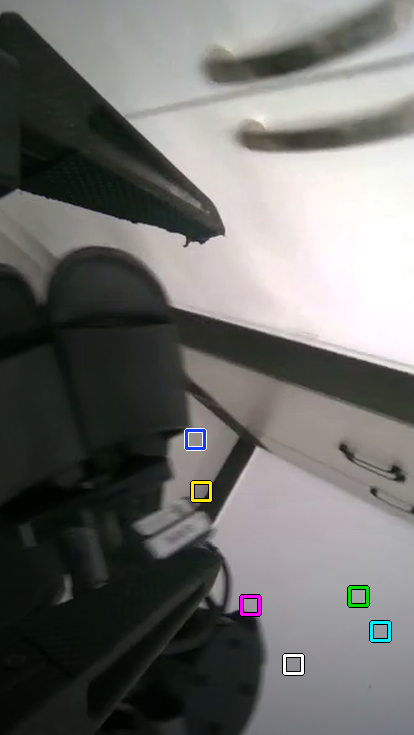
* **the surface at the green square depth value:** 115.0 cm
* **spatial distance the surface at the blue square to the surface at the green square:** 65.7 cm
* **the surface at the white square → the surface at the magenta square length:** 19.0 cm
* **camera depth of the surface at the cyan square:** 109.2 cm
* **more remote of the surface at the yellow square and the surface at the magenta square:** The surface at the yellow square
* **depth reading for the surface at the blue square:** 140.4 cm
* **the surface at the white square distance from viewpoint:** 115.1 cm
